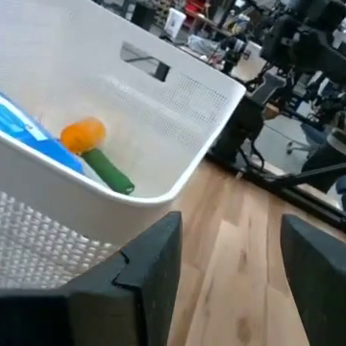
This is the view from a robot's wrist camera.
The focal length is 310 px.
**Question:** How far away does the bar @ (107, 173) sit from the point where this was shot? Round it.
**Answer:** 45 cm

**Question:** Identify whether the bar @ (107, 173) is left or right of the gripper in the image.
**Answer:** left

